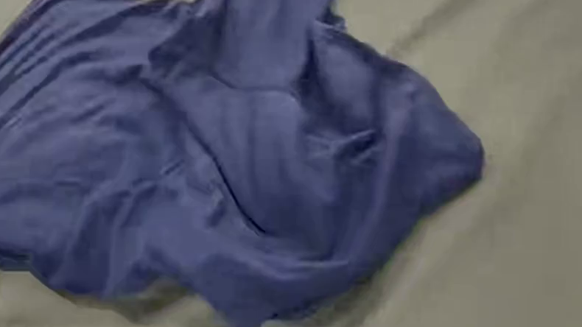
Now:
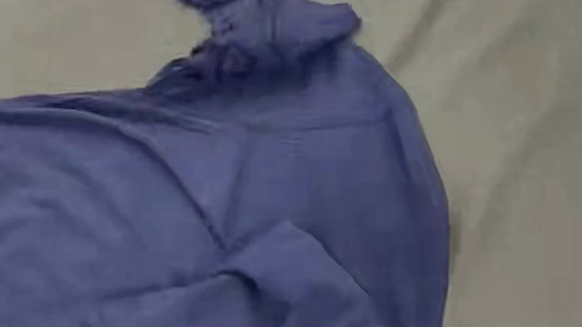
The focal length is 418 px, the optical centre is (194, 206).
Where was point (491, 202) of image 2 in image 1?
[534, 135]
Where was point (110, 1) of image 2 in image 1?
out of view
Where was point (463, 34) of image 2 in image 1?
out of view
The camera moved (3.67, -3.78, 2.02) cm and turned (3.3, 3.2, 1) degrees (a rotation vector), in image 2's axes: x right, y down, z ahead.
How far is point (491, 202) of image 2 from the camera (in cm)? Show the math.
Same point in image 1: (534, 135)
Lens distortion: too large to triangulate
Estimated depth ≈ 22.3 cm
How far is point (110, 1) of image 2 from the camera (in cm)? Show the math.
Same point in image 1: out of view, so can't triangulate
Estimated depth ≈ 41.8 cm
